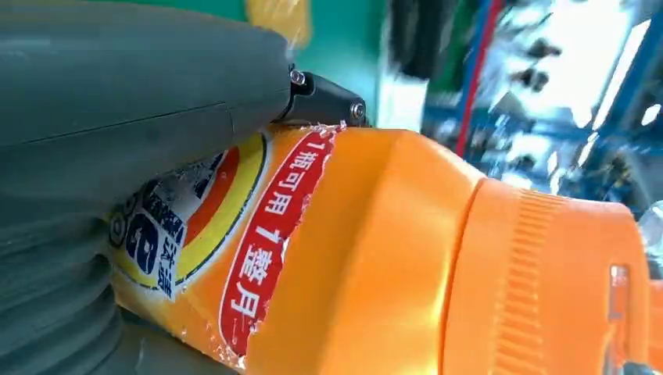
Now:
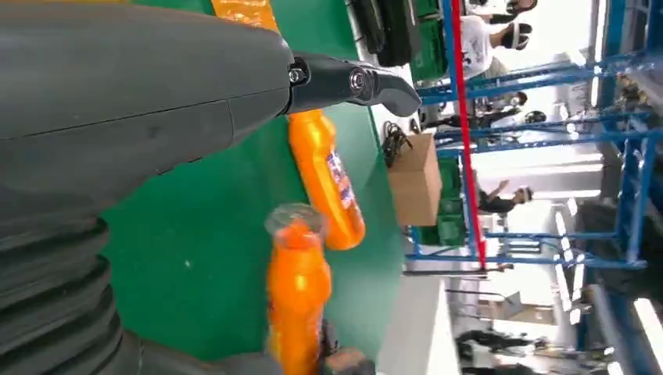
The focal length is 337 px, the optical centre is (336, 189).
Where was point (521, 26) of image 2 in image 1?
[542, 72]
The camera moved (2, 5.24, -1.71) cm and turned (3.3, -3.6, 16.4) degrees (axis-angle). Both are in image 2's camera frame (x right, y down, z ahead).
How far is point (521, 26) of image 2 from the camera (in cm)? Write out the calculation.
In image 1: (542, 72)
Lens distortion: small
With the camera's turn undone = (542, 72) rotated by (-3.3, 3.6, -16.4) degrees = (527, 32)
Disparity in x = 527 - 521 = 6 px, too small to triangulate
Depth by eye: about 217.8 cm
